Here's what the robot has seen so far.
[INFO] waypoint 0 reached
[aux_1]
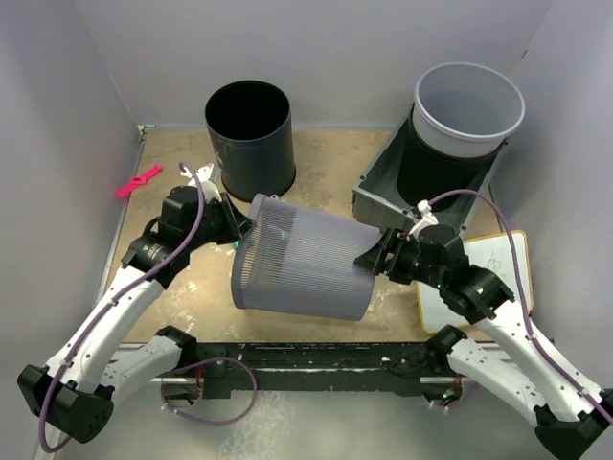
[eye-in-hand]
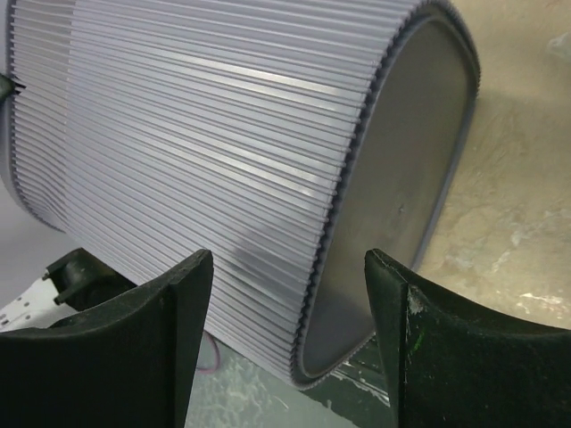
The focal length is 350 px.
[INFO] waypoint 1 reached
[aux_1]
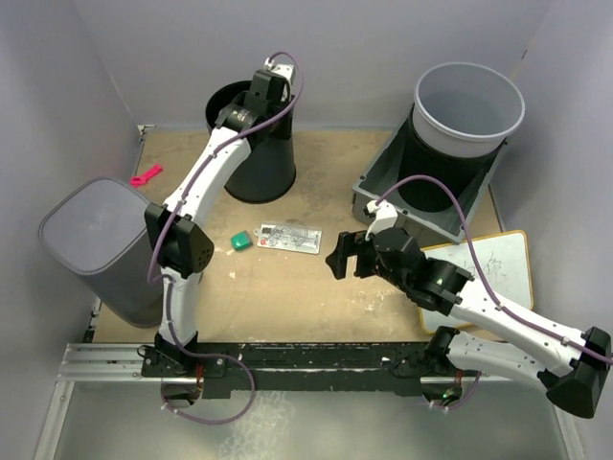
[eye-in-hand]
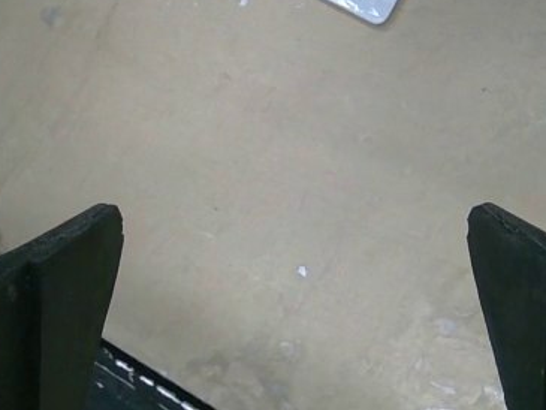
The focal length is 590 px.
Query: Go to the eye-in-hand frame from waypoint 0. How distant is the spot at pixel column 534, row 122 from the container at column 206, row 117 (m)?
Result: 0.230
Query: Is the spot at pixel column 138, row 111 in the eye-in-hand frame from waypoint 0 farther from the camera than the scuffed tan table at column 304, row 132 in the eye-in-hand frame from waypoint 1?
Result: No.
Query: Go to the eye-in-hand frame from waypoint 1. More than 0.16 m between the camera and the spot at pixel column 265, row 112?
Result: Yes.
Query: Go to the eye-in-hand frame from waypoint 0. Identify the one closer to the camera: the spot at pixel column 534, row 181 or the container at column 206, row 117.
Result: container at column 206, row 117
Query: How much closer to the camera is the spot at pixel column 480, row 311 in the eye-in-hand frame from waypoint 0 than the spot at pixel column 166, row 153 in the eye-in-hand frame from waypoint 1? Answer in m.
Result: 0.290
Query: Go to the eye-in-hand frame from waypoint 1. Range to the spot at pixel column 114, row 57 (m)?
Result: 0.386
